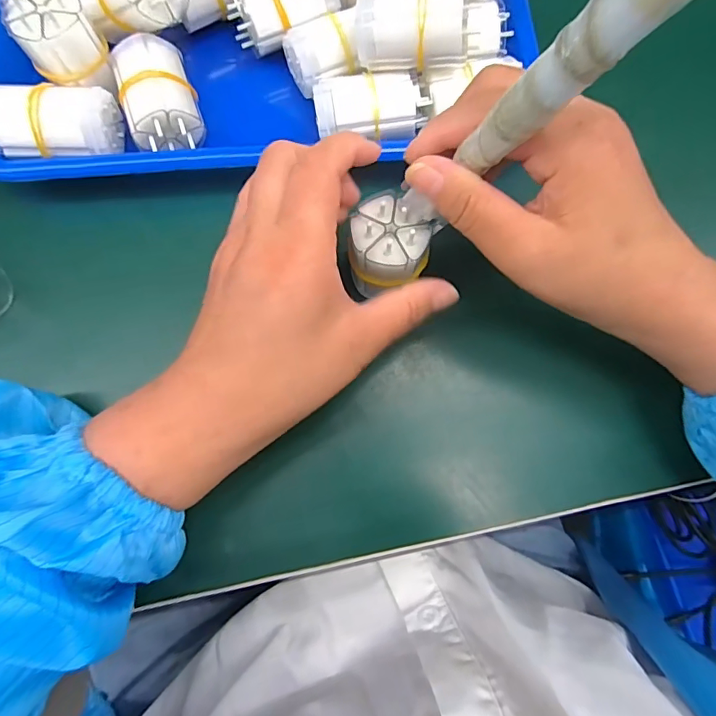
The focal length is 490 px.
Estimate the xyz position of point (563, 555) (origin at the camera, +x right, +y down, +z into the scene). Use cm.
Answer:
(17.7, 16.7, 42.6)

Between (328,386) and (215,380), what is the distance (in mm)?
46

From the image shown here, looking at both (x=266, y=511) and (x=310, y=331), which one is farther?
(x=266, y=511)

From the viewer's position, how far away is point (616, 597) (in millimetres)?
339

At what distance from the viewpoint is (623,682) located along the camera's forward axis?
0.651 ft

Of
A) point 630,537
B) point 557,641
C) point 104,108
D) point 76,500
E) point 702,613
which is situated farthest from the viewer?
point 630,537

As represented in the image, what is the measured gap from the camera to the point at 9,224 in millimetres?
282

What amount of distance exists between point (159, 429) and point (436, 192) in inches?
5.71

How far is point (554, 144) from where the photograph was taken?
16.7 cm

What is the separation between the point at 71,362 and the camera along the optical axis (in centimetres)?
29.0

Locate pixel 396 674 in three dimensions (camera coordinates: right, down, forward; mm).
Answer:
(21, 163, 267)

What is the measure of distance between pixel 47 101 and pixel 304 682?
1.136 feet

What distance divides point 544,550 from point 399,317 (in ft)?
0.97

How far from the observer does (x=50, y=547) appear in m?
0.17

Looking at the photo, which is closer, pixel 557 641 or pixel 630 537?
pixel 557 641

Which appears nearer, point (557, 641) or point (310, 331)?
point (310, 331)

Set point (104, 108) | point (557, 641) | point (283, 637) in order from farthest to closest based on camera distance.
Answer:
point (283, 637) > point (104, 108) > point (557, 641)

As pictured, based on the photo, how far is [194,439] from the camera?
0.645ft

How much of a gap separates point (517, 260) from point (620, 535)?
50.4 centimetres

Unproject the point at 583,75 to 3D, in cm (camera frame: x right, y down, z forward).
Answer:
(6.4, -8.1, 13.0)

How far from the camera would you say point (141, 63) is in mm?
263

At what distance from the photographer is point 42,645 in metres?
0.19

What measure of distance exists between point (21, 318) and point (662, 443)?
1.187 feet
